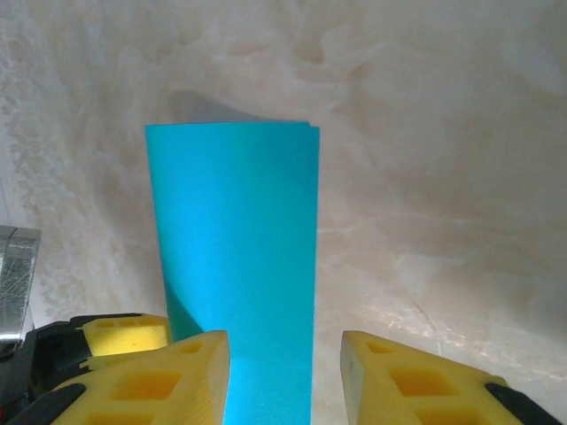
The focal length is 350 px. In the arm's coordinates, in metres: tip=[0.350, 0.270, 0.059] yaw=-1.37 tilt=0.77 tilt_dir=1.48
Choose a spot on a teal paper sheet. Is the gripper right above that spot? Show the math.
Teal paper sheet: at (235, 183)
Going straight down, the gripper lands at: (372, 289)
Offset right in the picture ≈ -0.064 m
Offset up in the picture ≈ 0.033 m
Picture right, in the arm's axes = (cos(yaw), sin(yaw)) = (cos(-1.37), sin(-1.37)) = (0.199, -0.980)
Picture up, in the arm's axes = (-sin(yaw), cos(yaw)) = (0.980, 0.199)
Move = offset right * picture right + offset up * picture up = -0.064 * (0.199, -0.980) + 0.033 * (0.980, 0.199) = (0.020, 0.069) m
Goal = tip + move = (0.350, 0.270) + (0.020, 0.069) = (0.370, 0.339) m
Length of the move = sqrt(0.020^2 + 0.069^2) = 0.072 m
Lined up (within 0.02 m)? 0.072 >= 0.02, so no
